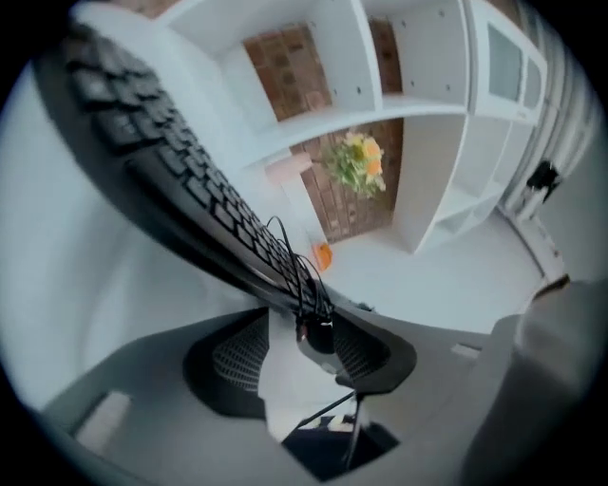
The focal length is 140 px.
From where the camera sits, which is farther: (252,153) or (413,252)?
(413,252)

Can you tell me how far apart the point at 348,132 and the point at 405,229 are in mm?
584

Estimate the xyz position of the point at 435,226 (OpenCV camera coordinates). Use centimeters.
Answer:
(81.8, -8.2, 71.5)

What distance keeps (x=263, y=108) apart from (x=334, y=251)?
821 mm

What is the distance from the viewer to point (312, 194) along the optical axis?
2.257ft

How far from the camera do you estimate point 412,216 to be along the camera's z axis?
0.60m

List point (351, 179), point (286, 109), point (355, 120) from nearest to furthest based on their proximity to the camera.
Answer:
point (355, 120) < point (351, 179) < point (286, 109)

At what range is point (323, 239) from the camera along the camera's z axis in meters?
0.81

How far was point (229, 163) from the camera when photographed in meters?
0.20

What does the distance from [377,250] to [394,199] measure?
341 millimetres

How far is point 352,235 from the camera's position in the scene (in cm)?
104.2

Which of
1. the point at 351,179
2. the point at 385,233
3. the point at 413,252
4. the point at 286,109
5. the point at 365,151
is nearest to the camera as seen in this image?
the point at 365,151

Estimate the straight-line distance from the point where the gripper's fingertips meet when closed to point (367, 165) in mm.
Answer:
301

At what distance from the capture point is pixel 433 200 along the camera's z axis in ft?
1.36

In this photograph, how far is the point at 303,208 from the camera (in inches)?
24.27

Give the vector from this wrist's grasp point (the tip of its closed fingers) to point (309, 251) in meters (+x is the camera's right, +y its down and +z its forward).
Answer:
(0.011, 0.001, 0.550)

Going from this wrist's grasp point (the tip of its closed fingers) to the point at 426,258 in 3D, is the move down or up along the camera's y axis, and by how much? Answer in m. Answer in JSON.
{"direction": "down", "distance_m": 0.054}

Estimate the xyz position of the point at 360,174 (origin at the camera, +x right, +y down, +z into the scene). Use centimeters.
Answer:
(12.5, -14.8, 29.7)

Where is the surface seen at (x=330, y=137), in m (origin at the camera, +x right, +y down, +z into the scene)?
(0.097, -0.397, 0.481)

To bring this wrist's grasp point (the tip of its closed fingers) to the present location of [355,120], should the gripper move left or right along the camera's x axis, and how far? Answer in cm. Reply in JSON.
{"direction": "right", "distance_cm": 7.4}

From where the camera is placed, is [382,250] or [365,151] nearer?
[365,151]

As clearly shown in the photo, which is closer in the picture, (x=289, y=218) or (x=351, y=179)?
(x=351, y=179)

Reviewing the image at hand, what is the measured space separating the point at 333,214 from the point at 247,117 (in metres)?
0.65

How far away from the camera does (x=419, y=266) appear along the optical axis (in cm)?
65.7

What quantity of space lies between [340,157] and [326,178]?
1.149ft

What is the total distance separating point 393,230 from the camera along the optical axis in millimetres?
828

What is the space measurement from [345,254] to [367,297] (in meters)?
0.29
